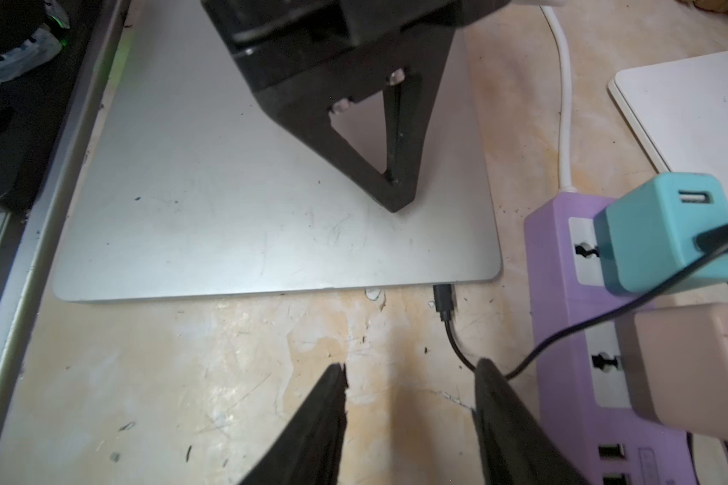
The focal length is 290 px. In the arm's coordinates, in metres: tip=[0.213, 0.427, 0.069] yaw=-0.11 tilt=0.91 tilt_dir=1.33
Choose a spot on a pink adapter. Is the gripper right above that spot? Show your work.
Pink adapter: at (704, 372)
Going straight down, the gripper lands at: (389, 381)
Gap right in the image ~ 0.107 m
Gap up in the image ~ 0.005 m
Image right, in the arm's axes = (cos(yaw), sin(yaw)) = (cos(-0.11), sin(-0.11)) = (0.994, -0.110)
Image up, in the arm's axes = (-sin(yaw), cos(yaw)) = (0.110, 0.994)
Move = gap right * image right + gap up * image up = 0.107 * (0.994, -0.110) + 0.005 * (0.110, 0.994) = (0.107, -0.007) m
New position = tip + move = (0.213, 0.427) + (0.107, -0.007) = (0.320, 0.420) m
Length of the move = sqrt(0.107**2 + (-0.007)**2) = 0.107 m
Lined up (within 0.02 m)? 0.107 >= 0.02, so no
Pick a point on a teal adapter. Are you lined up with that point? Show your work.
Teal adapter: at (660, 234)
Going straight down, the gripper lands at: (389, 381)
Gap right in the image ~ 0.100 m
Gap up in the image ~ 0.052 m
Image right, in the arm's axes = (cos(yaw), sin(yaw)) = (cos(-0.11), sin(-0.11)) = (0.994, -0.110)
Image up, in the arm's axes = (-sin(yaw), cos(yaw)) = (0.110, 0.994)
Move = gap right * image right + gap up * image up = 0.100 * (0.994, -0.110) + 0.052 * (0.110, 0.994) = (0.105, 0.041) m
New position = tip + move = (0.213, 0.427) + (0.105, 0.041) = (0.318, 0.468) m
Length of the move = sqrt(0.105**2 + 0.041**2) = 0.113 m
Lined up (within 0.02 m)? 0.113 >= 0.02, so no
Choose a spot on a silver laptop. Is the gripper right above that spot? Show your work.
Silver laptop: at (259, 215)
Going straight down, the gripper lands at: (389, 381)
Gap right in the image ~ -0.073 m
Gap up in the image ~ 0.073 m
Image right, in the arm's axes = (cos(yaw), sin(yaw)) = (cos(-0.11), sin(-0.11)) = (0.994, -0.110)
Image up, in the arm's axes = (-sin(yaw), cos(yaw)) = (0.110, 0.994)
Move = gap right * image right + gap up * image up = -0.073 * (0.994, -0.110) + 0.073 * (0.110, 0.994) = (-0.065, 0.081) m
New position = tip + move = (0.213, 0.427) + (-0.065, 0.081) = (0.148, 0.508) m
Length of the move = sqrt((-0.065)**2 + 0.081**2) = 0.104 m
Lined up (within 0.02 m)? 0.104 >= 0.02, so no
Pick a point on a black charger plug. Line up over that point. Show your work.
Black charger plug: at (444, 300)
Going straight down, the gripper lands at: (389, 381)
Gap right in the image ~ 0.027 m
Gap up in the image ~ 0.036 m
Image right, in the arm's axes = (cos(yaw), sin(yaw)) = (cos(-0.11), sin(-0.11)) = (0.994, -0.110)
Image up, in the arm's axes = (-sin(yaw), cos(yaw)) = (0.110, 0.994)
Move = gap right * image right + gap up * image up = 0.027 * (0.994, -0.110) + 0.036 * (0.110, 0.994) = (0.031, 0.033) m
New position = tip + move = (0.213, 0.427) + (0.031, 0.033) = (0.244, 0.460) m
Length of the move = sqrt(0.031**2 + 0.033**2) = 0.045 m
Lined up before moving (within 0.02 m)? 0.045 >= 0.02, so no
